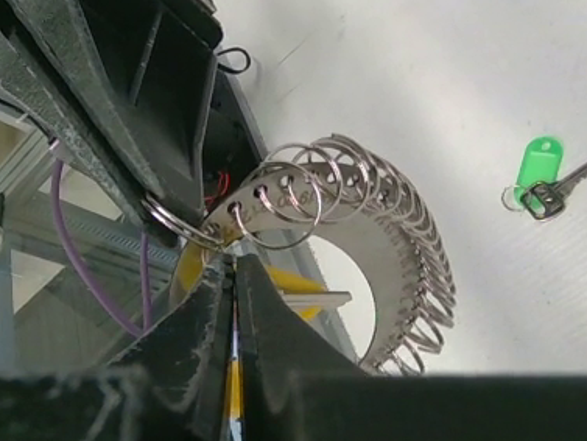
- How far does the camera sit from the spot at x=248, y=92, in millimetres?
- Somewhere near 603 millimetres.
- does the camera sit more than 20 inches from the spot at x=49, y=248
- Yes.
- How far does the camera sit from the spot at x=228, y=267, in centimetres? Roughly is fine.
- I'd estimate 13 centimetres.
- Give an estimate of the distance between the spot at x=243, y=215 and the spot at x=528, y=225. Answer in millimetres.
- It's about 281 millimetres.
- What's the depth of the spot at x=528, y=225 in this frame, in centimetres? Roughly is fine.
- Approximately 39 centimetres.
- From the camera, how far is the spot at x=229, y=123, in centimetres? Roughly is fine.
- It's 57 centimetres away.
